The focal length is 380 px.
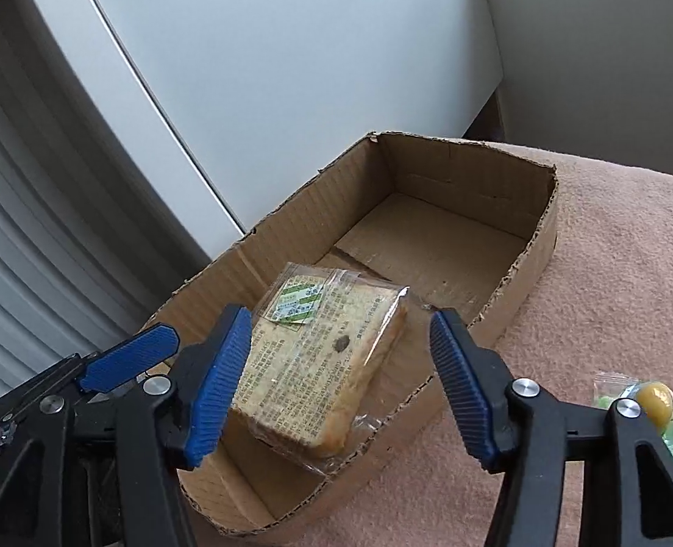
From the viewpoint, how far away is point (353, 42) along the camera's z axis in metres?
0.343

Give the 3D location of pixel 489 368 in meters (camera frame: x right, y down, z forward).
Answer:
(0.039, 0.025, 0.089)

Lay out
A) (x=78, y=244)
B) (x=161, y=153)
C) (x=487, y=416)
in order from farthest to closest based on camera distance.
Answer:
(x=78, y=244) > (x=161, y=153) > (x=487, y=416)

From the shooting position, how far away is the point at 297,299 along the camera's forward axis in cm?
22.7

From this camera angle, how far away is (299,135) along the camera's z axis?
33.5cm

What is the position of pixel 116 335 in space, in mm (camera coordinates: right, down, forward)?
(-260, 82, 390)

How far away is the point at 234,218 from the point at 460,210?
187 millimetres

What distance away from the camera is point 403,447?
183 mm

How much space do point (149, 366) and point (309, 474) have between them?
0.342 ft

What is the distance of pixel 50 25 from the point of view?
145 mm

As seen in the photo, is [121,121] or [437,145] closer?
[121,121]

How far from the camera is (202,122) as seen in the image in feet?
0.856

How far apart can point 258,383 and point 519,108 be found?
74.5cm

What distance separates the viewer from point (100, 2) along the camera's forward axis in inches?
6.56

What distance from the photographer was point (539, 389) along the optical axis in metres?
0.078

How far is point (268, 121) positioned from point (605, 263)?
28.8cm

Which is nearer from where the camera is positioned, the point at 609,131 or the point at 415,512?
the point at 415,512
